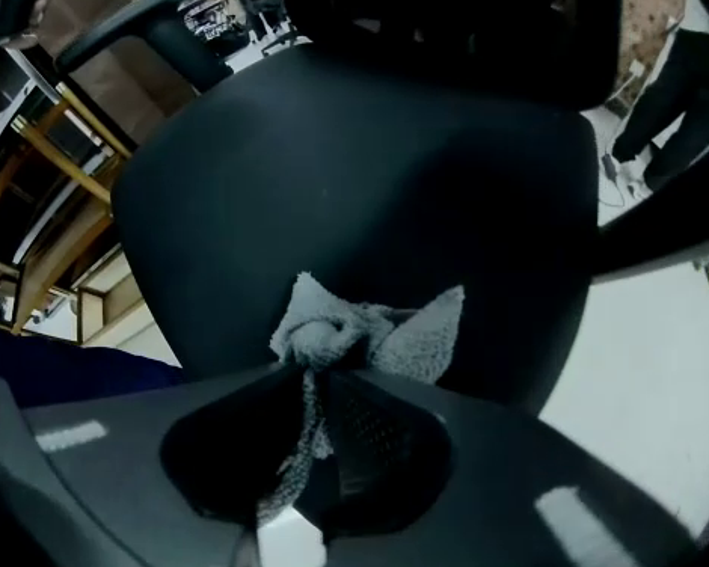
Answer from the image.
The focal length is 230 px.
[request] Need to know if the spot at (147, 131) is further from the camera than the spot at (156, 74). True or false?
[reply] true
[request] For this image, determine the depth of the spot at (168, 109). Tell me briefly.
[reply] 0.416 m from the camera.
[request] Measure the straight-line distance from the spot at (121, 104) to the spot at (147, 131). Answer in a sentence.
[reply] They're about 0.113 m apart.
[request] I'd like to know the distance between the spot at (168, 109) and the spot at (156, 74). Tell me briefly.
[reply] About 0.114 m, straight-line.
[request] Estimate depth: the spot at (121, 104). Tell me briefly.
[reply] 0.299 m.
